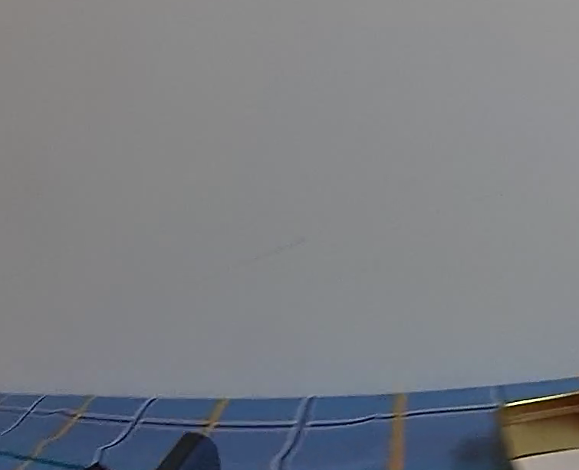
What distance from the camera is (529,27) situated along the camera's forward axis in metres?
0.324

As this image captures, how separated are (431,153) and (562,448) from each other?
9.53 inches

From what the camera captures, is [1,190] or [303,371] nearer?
[303,371]

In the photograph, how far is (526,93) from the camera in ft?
1.094

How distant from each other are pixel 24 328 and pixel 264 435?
354 millimetres

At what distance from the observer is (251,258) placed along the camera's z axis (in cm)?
41.7

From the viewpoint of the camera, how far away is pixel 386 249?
38.3 centimetres

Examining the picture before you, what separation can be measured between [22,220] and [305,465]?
0.414m

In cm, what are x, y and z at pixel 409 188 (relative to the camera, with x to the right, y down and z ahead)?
(9.4, -3.8, 37.1)

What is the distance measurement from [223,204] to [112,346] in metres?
0.200

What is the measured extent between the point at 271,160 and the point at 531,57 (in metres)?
0.230

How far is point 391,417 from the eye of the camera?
341 mm

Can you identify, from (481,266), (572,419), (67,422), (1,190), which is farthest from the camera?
(1,190)

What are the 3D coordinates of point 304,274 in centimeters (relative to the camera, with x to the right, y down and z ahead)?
(1.2, 3.4, 40.5)

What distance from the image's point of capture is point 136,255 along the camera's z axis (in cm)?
44.9

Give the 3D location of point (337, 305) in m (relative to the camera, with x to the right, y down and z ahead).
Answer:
(0.040, 0.060, 0.401)

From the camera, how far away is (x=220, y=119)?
0.408 m

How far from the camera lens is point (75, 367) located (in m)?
0.495

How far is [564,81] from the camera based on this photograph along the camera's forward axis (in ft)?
1.059

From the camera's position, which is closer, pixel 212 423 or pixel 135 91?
pixel 212 423

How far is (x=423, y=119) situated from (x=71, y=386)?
18.58 inches

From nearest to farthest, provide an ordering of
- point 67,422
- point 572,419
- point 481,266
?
point 572,419
point 481,266
point 67,422
